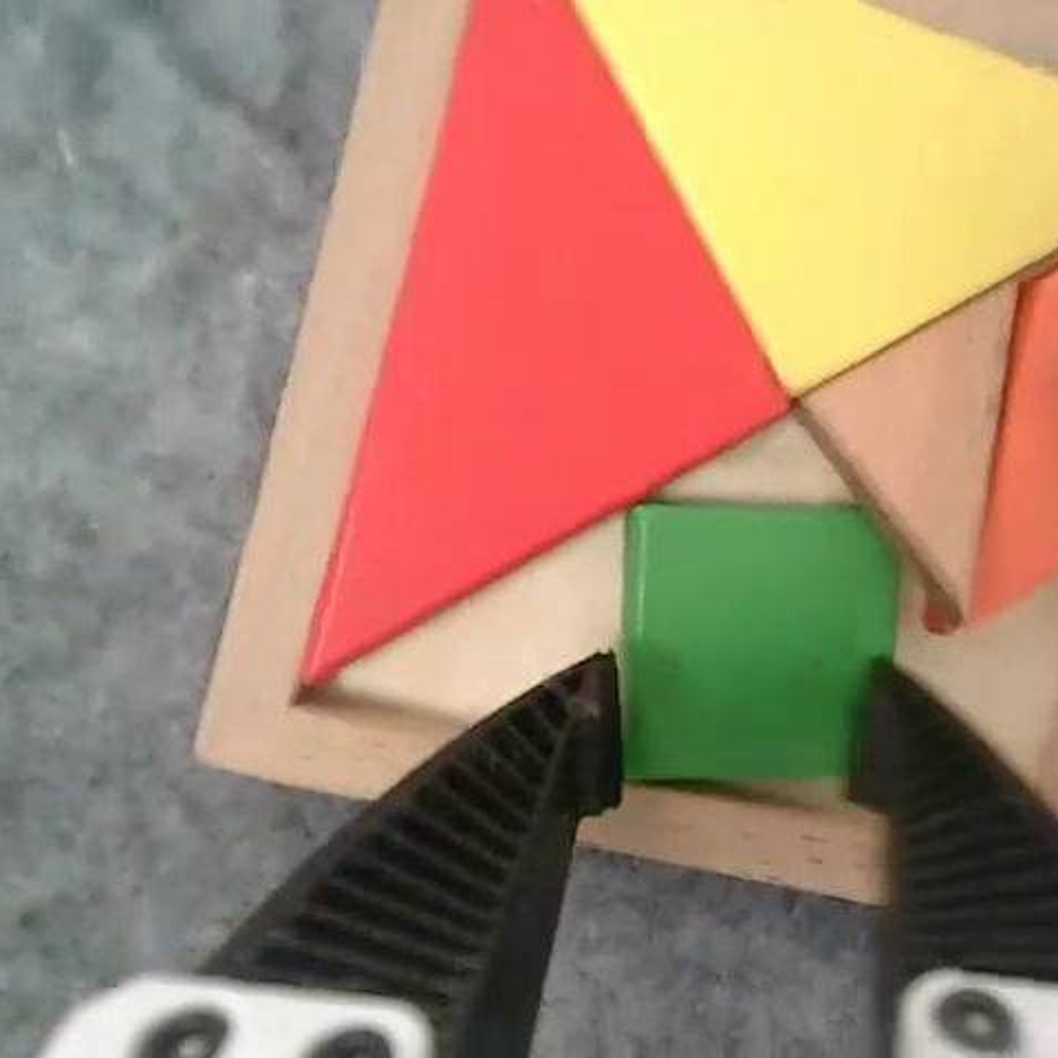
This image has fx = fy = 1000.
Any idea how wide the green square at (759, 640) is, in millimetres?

The width of the green square at (759, 640) is 37mm.

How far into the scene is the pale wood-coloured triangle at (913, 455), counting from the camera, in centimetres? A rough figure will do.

The estimated depth of the pale wood-coloured triangle at (913, 455) from the camera is 13cm.

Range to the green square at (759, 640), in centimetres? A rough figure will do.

Relative to the camera, the green square at (759, 640) sits at a depth of 13cm.

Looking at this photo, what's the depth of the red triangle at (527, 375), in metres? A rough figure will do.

The estimated depth of the red triangle at (527, 375) from the camera is 0.13m.

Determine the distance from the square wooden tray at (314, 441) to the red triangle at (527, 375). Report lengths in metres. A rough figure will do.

The square wooden tray at (314, 441) and the red triangle at (527, 375) sit about 0.03m from each other.

